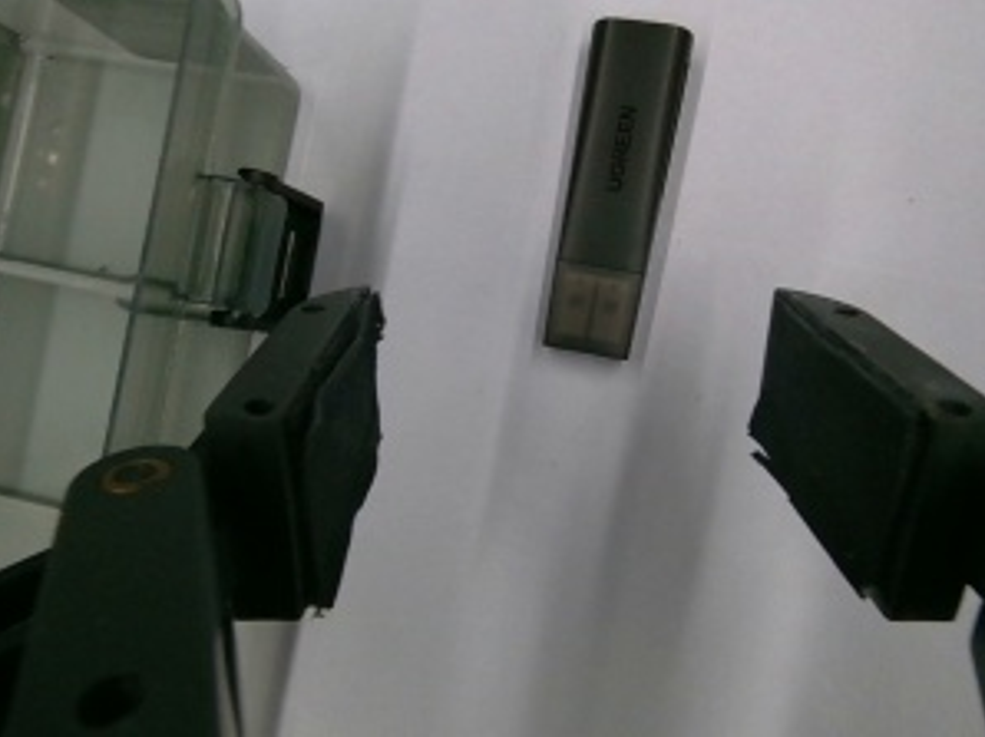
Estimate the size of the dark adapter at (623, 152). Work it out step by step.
Real span ~ 5.9 cm
Opposite edges: (591, 351), (644, 24)
Apparent span = sqrt((644 - 591)**2 + (351 - 24)**2) = 331 px
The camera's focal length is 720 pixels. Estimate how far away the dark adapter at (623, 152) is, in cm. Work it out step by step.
Distance from the camera = focal length * real span / apparent span = 720 * 5.9 / 331 = 12.8 cm
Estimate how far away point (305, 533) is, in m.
0.069
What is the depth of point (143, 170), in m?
0.148
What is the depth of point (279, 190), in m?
0.120
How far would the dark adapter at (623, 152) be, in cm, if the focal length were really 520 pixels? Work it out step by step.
Distance from the camera = focal length * real span / apparent span = 520 * 5.9 / 331 = 9.3 cm
